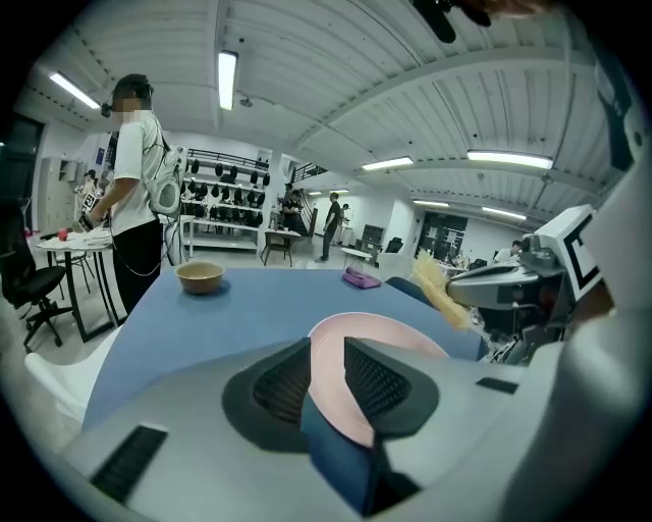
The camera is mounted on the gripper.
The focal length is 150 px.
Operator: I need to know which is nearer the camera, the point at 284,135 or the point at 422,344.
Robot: The point at 422,344.
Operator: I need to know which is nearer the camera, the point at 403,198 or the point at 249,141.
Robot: The point at 249,141.
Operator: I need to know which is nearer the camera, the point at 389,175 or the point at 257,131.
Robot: The point at 257,131.
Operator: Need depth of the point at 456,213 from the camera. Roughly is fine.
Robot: Roughly 3.9m.
